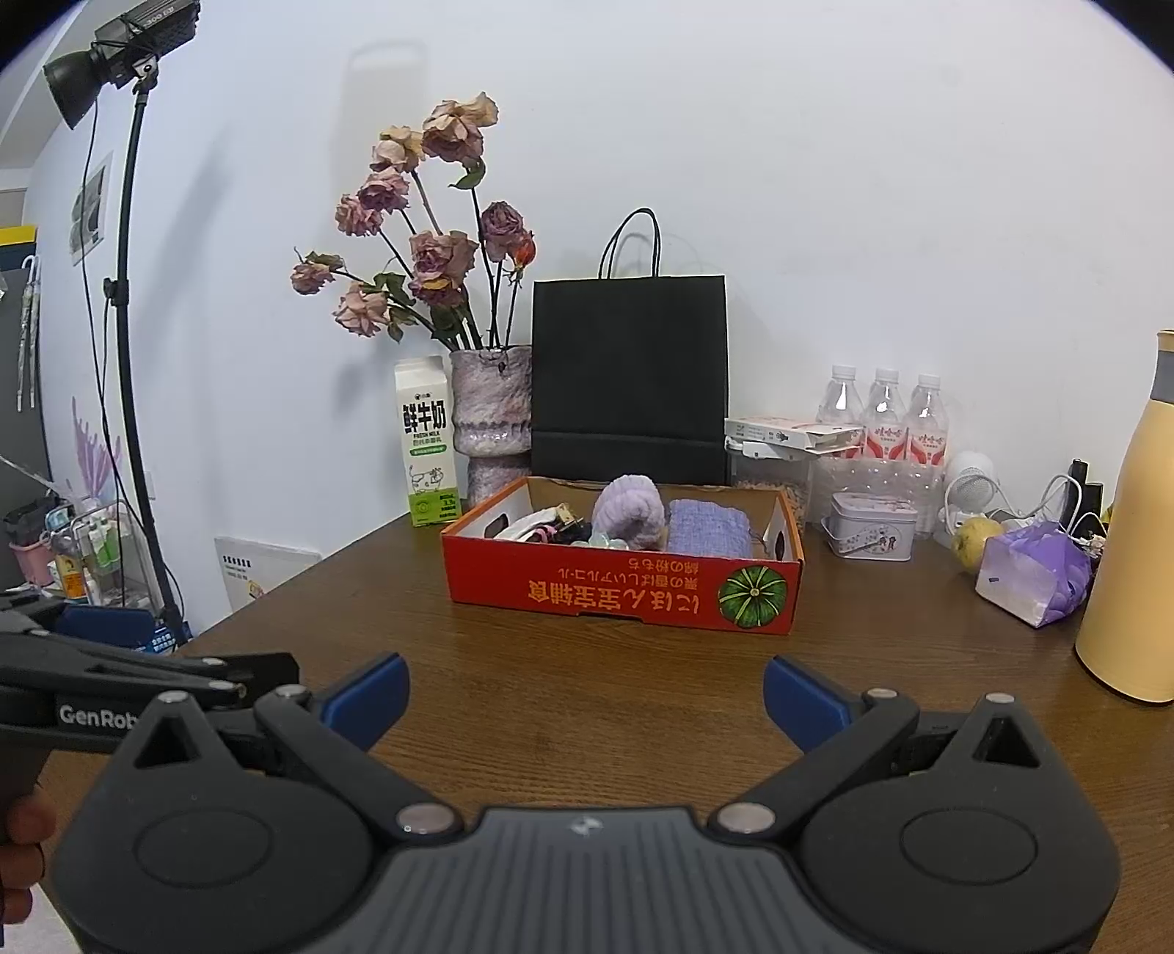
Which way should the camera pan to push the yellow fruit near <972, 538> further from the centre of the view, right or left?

Left

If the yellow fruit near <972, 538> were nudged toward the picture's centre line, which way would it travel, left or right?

Left

